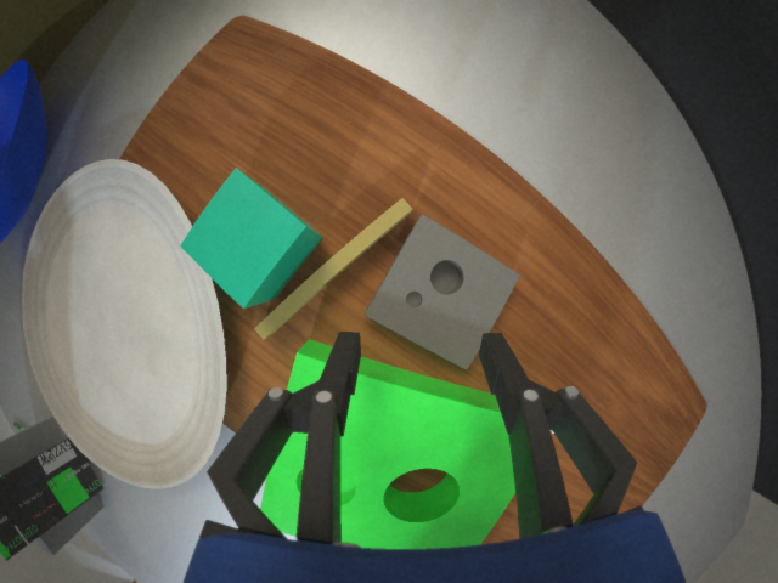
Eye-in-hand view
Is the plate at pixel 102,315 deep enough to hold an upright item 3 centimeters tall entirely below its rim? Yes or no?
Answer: no
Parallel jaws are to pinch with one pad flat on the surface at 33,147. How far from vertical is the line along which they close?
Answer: 52°
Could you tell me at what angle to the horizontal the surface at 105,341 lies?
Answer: 0°
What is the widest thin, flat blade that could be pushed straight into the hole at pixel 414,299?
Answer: 1 centimeter
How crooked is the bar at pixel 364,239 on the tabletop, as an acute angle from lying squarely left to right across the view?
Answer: 41°
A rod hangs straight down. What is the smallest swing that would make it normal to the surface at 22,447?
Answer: 90°
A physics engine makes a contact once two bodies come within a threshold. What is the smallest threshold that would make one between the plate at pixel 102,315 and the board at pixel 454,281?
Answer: 9 centimeters
